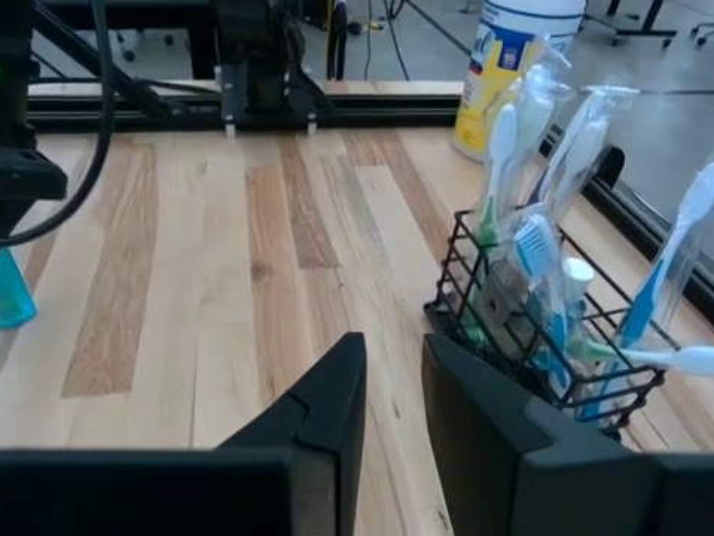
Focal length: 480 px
I want the one farther from the camera, pixel (x=387, y=69) or pixel (x=393, y=468).
Answer:
pixel (x=387, y=69)
Tell me which of pixel (x=0, y=110) and pixel (x=317, y=407) sits nearer to the lens.
Answer:
pixel (x=317, y=407)
is pixel (x=580, y=198) further away than 30 centimeters from cam
Write 1 for yes and 0 for no.
Answer:
1
Guess how far pixel (x=42, y=438) is from the lens. (Unit: cm) Digits only.
Answer:
29.9
Along the viewing direction, how far away is pixel (x=26, y=426) in cm? Digits only.
Answer:
30.4
